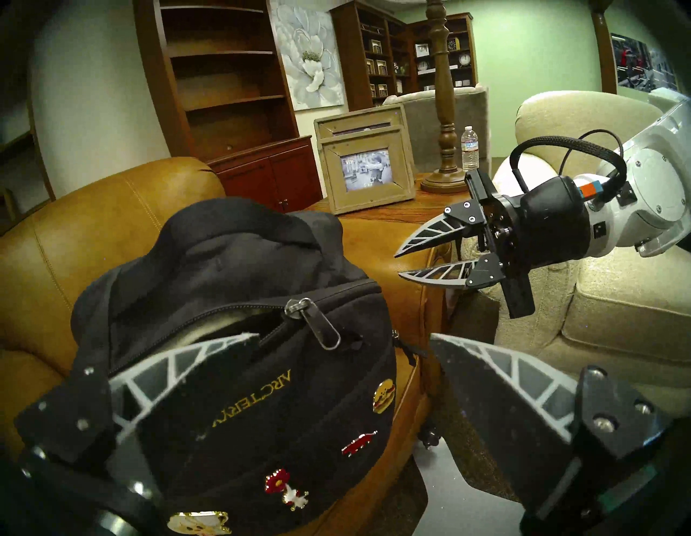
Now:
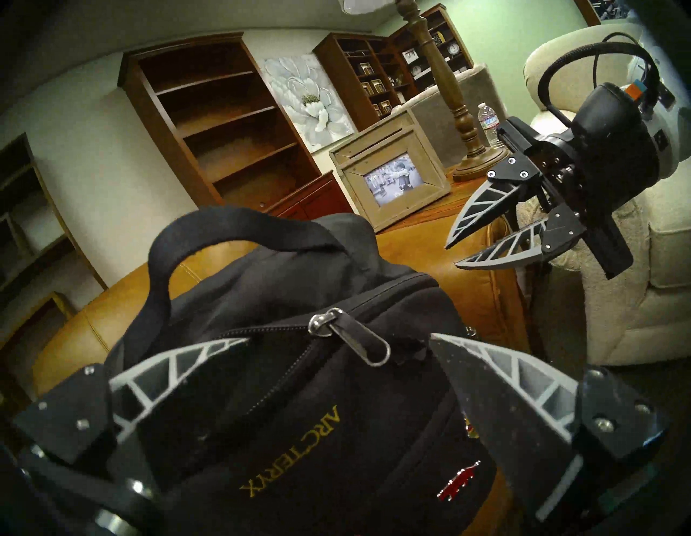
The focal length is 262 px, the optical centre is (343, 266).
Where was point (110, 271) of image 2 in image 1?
[61, 178]
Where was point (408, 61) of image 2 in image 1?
[418, 54]
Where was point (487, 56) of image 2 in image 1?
[494, 75]
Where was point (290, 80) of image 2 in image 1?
[297, 32]
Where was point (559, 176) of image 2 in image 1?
[497, 233]
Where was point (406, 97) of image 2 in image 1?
[404, 89]
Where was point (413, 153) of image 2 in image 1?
[392, 151]
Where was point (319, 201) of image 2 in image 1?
[289, 162]
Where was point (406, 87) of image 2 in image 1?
[407, 78]
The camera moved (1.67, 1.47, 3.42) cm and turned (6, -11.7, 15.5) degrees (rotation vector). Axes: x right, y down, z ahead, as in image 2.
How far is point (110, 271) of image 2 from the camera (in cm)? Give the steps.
Same point in image 1: (61, 178)
Lens distortion: too large to triangulate
Depth ≈ 132.4 cm
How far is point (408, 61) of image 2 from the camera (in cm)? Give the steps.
Same point in image 1: (418, 54)
Lens distortion: too large to triangulate
Depth ≈ 347.5 cm
